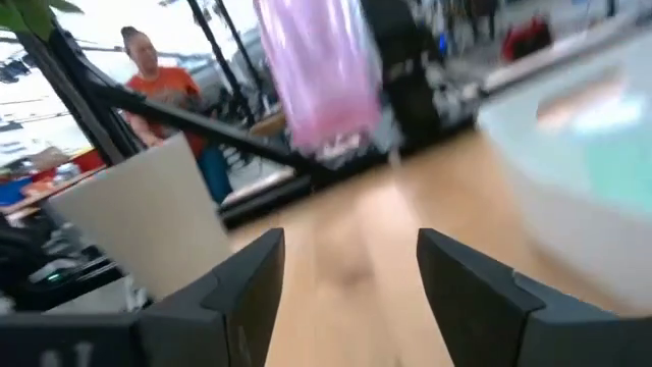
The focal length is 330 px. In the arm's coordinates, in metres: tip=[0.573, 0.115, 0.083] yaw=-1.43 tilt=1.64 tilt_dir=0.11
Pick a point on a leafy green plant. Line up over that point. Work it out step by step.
Leafy green plant: pixel (25, 18)
Where the gripper would land: below the picture
Gap right in the picture ≈ -0.201 m
Gap up in the picture ≈ 0.212 m
Picture right, in the arm's axes = (cos(yaw), sin(yaw)) = (cos(-1.43), sin(-1.43)) = (0.140, -0.990)
Picture up, in the arm's axes = (-sin(yaw), cos(yaw)) = (0.990, 0.140)
Move = gap right × picture right + gap up × picture up = -0.201 × (0.140, -0.990) + 0.212 × (0.990, 0.140) = (0.182, 0.229) m
Goal = tip + move = (0.573, 0.115) + (0.182, 0.229) = (0.755, 0.344) m
Distance to move = √(0.182² + 0.229²) = 0.293 m
Already lined up (within 0.02 m)? 0.293 ≥ 0.02, so no
